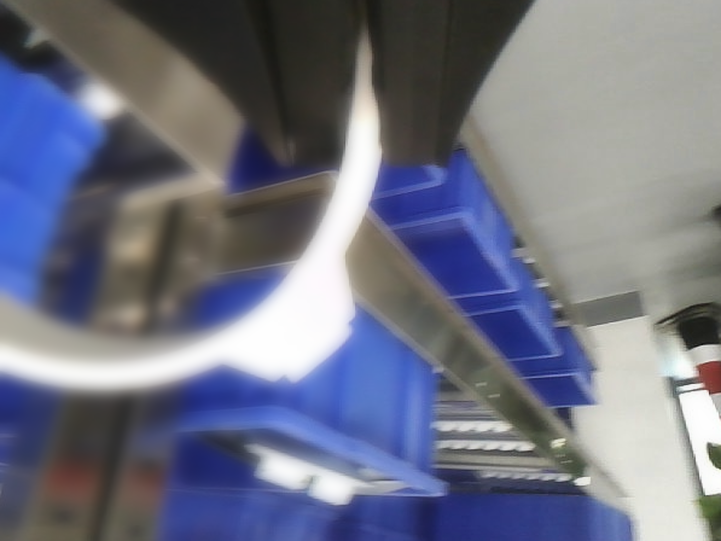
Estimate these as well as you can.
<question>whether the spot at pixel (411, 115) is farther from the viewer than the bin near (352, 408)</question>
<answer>Nope</answer>
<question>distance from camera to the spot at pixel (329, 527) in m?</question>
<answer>1.46 m</answer>
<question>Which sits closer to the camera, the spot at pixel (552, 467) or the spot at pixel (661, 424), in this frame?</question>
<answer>The spot at pixel (552, 467)</answer>
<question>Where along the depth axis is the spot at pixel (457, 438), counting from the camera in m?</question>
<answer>1.15 m</answer>
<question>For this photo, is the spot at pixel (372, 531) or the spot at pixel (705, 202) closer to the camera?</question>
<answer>The spot at pixel (372, 531)</answer>
